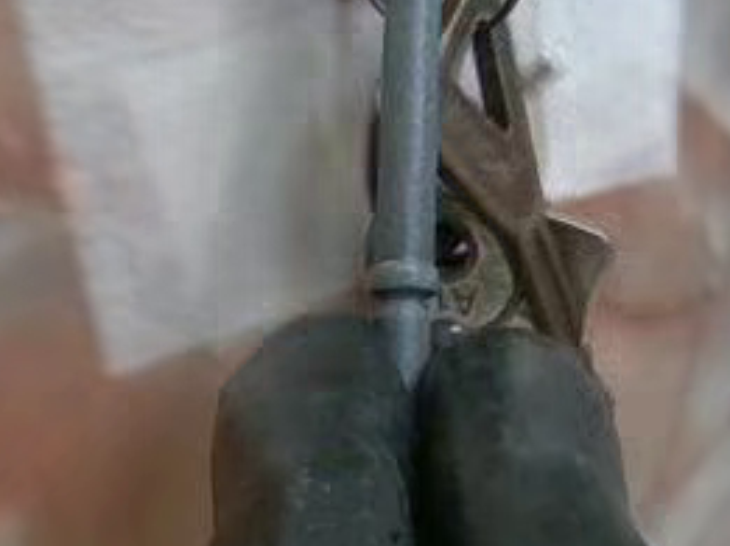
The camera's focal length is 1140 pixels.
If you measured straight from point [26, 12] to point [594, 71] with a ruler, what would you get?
3.3 in
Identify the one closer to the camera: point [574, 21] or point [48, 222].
Point [48, 222]
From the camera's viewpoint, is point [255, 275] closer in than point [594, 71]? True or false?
True
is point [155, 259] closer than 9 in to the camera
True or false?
True
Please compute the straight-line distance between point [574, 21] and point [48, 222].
3.1 in
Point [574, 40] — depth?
6.0 in
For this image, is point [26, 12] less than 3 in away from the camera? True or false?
False
